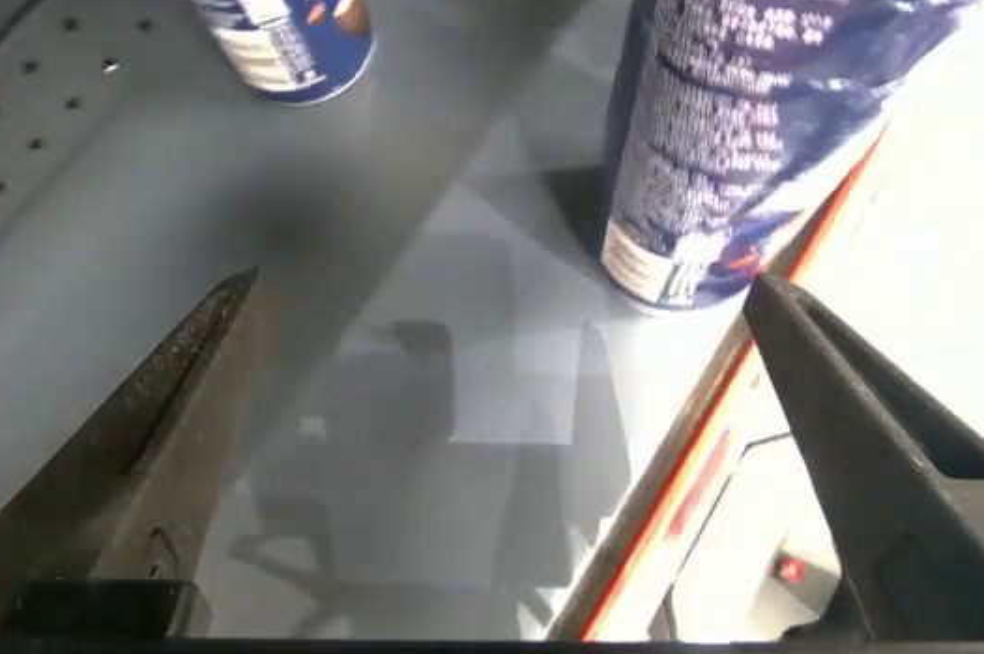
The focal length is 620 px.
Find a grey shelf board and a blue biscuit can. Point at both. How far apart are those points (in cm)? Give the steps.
Grey shelf board: at (470, 393), depth ≈ 22.4 cm
Blue biscuit can: at (292, 30), depth ≈ 23.2 cm
Offset across the image ≈ 15.3 cm
Depth offset = 23.2 - 22.4 = 0.8 cm
Total distance = sqrt(offset across the image^2 + depth offset^2) = sqrt(15.3^2 + 0.8^2) = 15.3 cm
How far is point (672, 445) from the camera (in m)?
0.210
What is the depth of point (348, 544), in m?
0.213
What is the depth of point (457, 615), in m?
0.201
